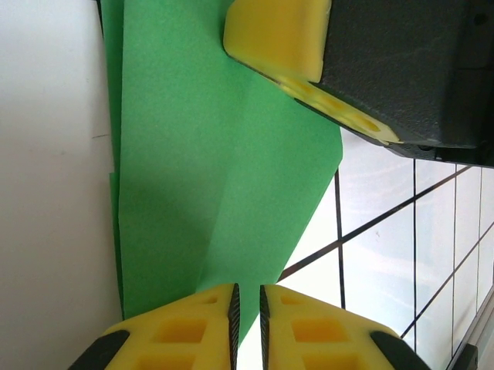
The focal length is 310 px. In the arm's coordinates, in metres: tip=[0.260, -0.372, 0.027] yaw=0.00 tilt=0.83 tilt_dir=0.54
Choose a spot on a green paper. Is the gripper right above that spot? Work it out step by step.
Green paper: at (228, 165)
Spot straight below the gripper: (214, 281)
Offset right in the picture: about 0.005 m
Offset up in the picture: about 0.041 m
Picture right, in the arm's axes = (cos(yaw), sin(yaw)) = (cos(0.00), sin(0.00)) = (1.000, 0.000)
Picture up, in the arm's axes = (-sin(yaw), cos(yaw)) = (0.000, 1.000)
Move = offset right * picture right + offset up * picture up = 0.005 * (1.000, 0.000) + 0.041 * (0.000, 1.000) = (0.005, 0.041) m
Target = tip + move = (0.260, -0.372) + (0.005, 0.041) = (0.265, -0.331) m
Distance to move = sqrt(0.005^2 + 0.041^2) = 0.041 m
Lined up (within 0.02 m)? 0.041 >= 0.02, so no
